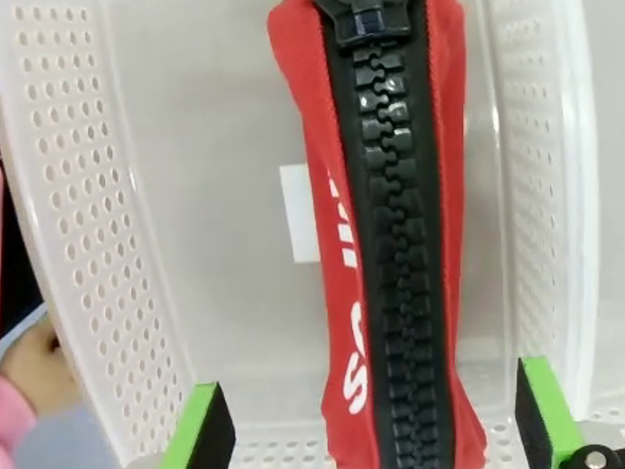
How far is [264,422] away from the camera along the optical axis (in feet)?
0.98

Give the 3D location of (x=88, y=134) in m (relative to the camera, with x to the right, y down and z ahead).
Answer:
(-0.107, -0.048, 0.232)

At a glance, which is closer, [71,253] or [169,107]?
[71,253]

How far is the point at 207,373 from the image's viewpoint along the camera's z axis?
0.969 ft

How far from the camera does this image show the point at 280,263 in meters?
0.27

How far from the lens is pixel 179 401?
0.952ft

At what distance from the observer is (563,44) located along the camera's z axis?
14.9cm

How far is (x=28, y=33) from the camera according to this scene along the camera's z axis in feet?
0.62

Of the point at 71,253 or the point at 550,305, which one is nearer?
the point at 550,305

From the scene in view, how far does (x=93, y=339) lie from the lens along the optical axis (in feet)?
0.74

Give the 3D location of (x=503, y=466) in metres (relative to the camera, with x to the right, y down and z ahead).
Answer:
(0.098, 0.120, 0.240)

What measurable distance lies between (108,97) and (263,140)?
83mm

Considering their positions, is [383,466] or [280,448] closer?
[383,466]

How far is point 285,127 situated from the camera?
24.4 cm

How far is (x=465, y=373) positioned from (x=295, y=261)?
0.11 metres

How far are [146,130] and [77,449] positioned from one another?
1.76 meters

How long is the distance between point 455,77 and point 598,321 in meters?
0.17

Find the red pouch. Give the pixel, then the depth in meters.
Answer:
[381, 247], 0.148 meters
